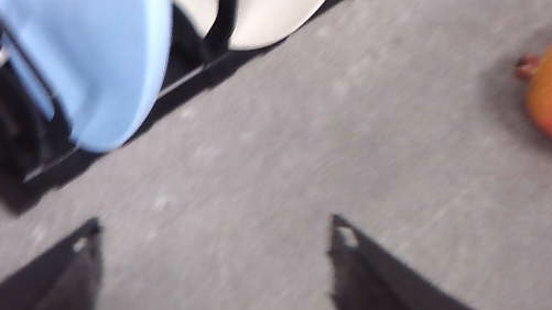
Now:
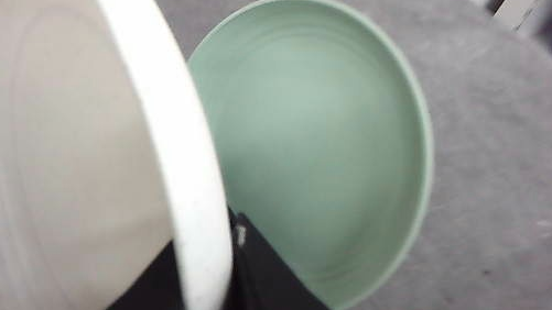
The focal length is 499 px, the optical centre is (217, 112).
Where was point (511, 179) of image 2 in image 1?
out of view
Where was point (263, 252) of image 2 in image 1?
on the gripper
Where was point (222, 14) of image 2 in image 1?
out of view
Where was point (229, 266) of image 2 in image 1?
moved
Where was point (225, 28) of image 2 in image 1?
out of view
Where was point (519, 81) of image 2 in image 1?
out of view
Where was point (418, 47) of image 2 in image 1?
out of view
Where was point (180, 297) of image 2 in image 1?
on the gripper
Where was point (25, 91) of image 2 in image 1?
out of view
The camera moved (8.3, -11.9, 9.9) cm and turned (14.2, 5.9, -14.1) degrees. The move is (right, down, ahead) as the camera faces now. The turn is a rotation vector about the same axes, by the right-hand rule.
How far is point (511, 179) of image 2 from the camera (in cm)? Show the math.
Same point in image 1: out of view, so can't triangulate
Estimated depth ≈ 51.6 cm
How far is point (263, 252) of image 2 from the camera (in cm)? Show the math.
Same point in image 1: it moves with the camera, so can't triangulate
Estimated depth ≈ 10.6 cm
